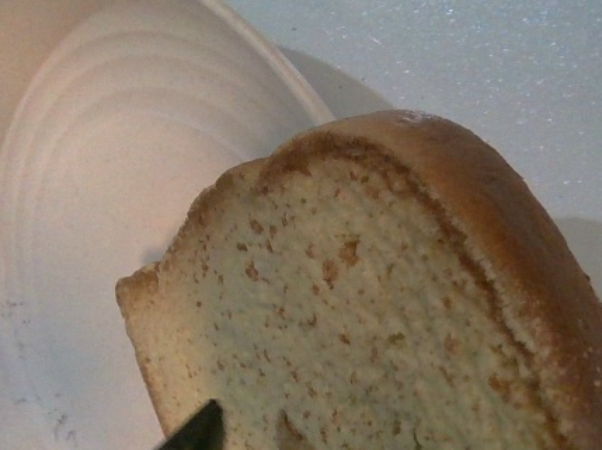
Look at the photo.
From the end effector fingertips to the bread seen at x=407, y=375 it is 3 centimetres.
